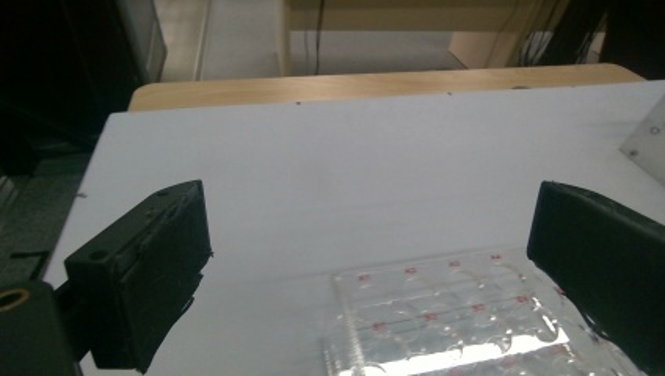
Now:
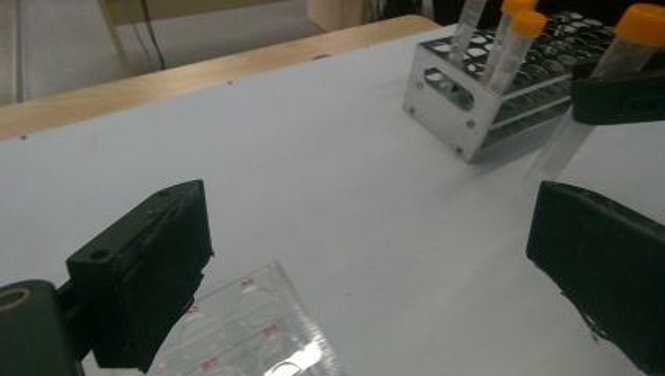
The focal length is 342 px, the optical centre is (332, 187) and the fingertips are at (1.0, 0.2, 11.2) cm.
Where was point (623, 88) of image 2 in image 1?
out of view
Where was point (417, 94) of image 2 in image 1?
[649, 138]
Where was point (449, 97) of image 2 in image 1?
out of view
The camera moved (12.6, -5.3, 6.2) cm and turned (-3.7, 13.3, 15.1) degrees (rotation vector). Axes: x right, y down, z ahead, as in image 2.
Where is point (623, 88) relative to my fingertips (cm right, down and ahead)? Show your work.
In image 1: out of view, so can't triangulate
Estimated depth ~ 15.5 cm
Right of the camera ~ 13.4 cm
Down from the camera ~ -4.6 cm
From the fingertips = (right, down, depth) - fingertips = (13.4, -4.6, 15.5) - (1.0, 0.2, 11.2) = (12.4, -4.8, 4.3) cm
Would closing now pinch that exact spot? no
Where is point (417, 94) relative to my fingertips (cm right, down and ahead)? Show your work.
In image 1: (649, 138)
Lens distortion: small
With the camera's turn undone = (649, 138) rotated by (3.7, -13.3, -15.1) degrees = (508, 64)
Parallax in x = 508 - 417 = 91 px
Pixels from centre = 508 - 332 = 176 px
Depth = (focal length * move right - pixels from centre * move ahead) / parallax = (342 * 12.6 - 176 * 6.2) / 91 = (4309.2 - 1091.2) / 91 = 3218 / 91 = 35.4 cm
Right of the camera = (x - centre x) * depth / focal length = (417 - 332) * 35.4 / 342 = 8.8 cm
Down from the camera = (y - centre y) * depth / focal length = (94 - 187) * 35.4 / 342 = -9.6 cm
From the fingertips = (right, down, depth) - fingertips = (8.8, -9.6, 35.4) - (1.0, 0.2, 11.2) = (7.8, -9.8, 24.2) cm
Would closing now pinch that exact spot? no
